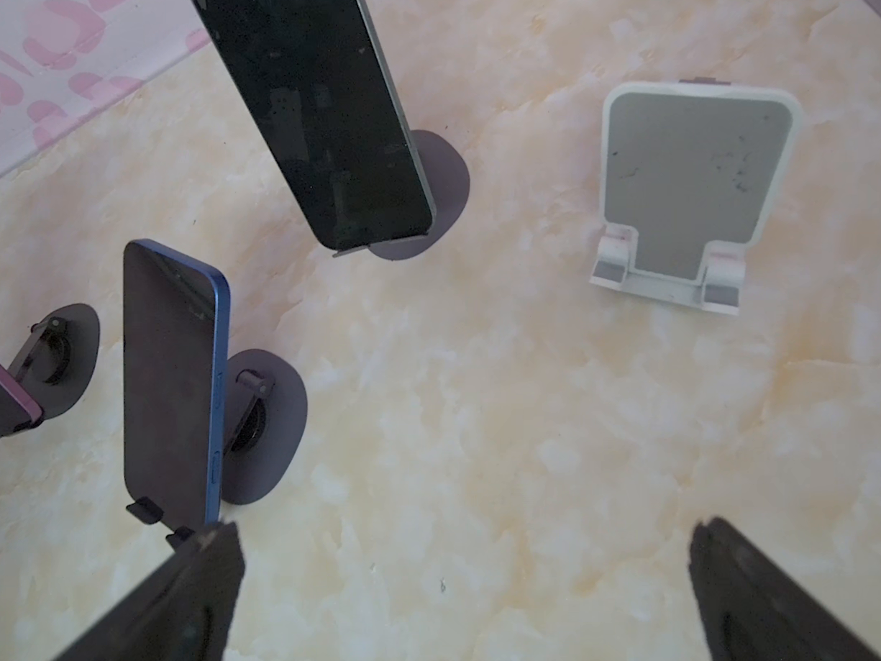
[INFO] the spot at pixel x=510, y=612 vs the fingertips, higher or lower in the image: lower
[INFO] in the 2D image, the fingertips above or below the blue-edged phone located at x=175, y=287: below
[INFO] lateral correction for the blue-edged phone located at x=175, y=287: left
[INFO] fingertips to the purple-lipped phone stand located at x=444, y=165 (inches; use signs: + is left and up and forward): (0.3, 0.2, 9.7)
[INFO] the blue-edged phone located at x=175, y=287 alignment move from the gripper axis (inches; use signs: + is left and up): (5.3, -0.9)
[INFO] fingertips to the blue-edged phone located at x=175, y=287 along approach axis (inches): 5.7
